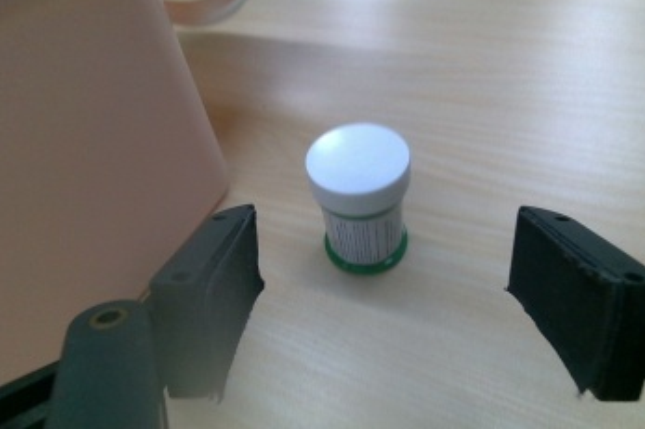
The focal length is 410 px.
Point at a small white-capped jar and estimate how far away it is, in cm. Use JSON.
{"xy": [359, 155], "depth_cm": 15.6}
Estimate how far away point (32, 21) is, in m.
0.116
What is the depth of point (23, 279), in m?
0.132
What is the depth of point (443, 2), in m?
0.371
